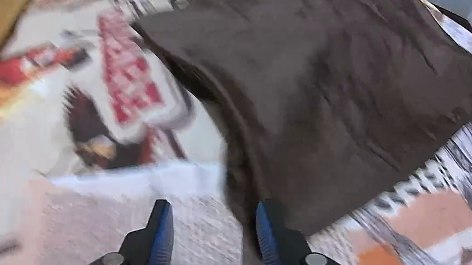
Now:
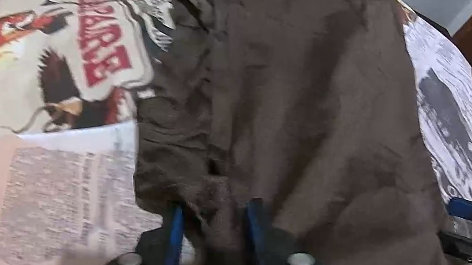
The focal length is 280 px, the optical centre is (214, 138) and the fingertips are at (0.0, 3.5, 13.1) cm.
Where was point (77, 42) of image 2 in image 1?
[101, 76]
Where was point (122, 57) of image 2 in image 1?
[151, 92]
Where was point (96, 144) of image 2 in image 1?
[131, 188]
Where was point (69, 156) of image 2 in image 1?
[103, 201]
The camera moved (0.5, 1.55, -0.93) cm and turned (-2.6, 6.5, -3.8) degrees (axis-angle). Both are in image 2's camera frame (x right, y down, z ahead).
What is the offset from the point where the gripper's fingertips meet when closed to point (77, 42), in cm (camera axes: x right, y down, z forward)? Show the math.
Match in image 1: (101, 76)
Lens distortion: too large to triangulate
Estimated depth: about 20.4 cm
Right of the camera: about -11.5 cm
Down from the camera: about -8.1 cm
Offset = (right, down, depth) - fingertips = (-11.5, -8.1, 20.4) - (0.0, 3.5, 13.1) = (-11.5, -11.6, 7.3) cm
Between the fingers? no
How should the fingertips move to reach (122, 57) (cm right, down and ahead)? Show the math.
Match in image 1: (151, 92)
Lens distortion: too large to triangulate
Estimated depth: about 19.6 cm
Right of the camera: about -6.9 cm
Down from the camera: about -6.1 cm
Offset = (right, down, depth) - fingertips = (-6.9, -6.1, 19.6) - (0.0, 3.5, 13.1) = (-6.9, -9.6, 6.5) cm
Between the fingers? no
